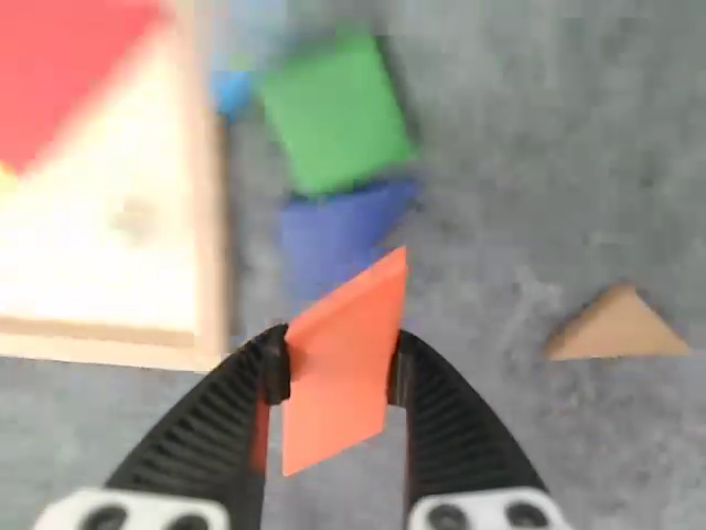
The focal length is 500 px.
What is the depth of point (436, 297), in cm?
17.1
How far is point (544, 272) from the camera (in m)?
0.17
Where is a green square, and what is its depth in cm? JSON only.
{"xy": [334, 113], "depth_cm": 14.5}
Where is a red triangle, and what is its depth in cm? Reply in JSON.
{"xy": [60, 44], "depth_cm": 13.7}
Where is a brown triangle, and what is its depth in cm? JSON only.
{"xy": [619, 326], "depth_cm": 16.6}
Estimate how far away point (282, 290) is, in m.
0.17
